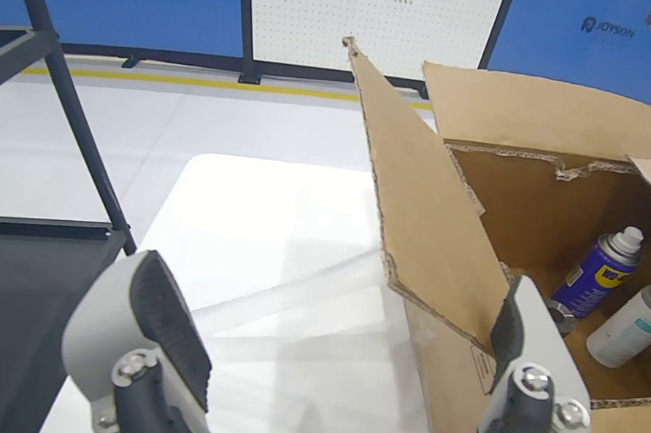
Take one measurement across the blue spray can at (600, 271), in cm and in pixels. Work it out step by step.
Actual size ~ 4.1 cm
Opposite edges: (584, 257), (618, 286)
Size in pixels = sqrt((618 - 584)**2 + (286 - 257)**2) = 45 px
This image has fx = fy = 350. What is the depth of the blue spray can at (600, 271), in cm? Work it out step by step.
Depth = focal length * actual size / size in pixels = 350 * 4.1 / 45 = 31.9 cm
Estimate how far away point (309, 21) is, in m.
2.08
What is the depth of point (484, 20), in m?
2.09
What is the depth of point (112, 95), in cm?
198.8
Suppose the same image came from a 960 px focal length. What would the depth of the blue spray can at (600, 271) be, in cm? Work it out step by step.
Depth = focal length * actual size / size in pixels = 960 * 4.1 / 45 = 87.5 cm
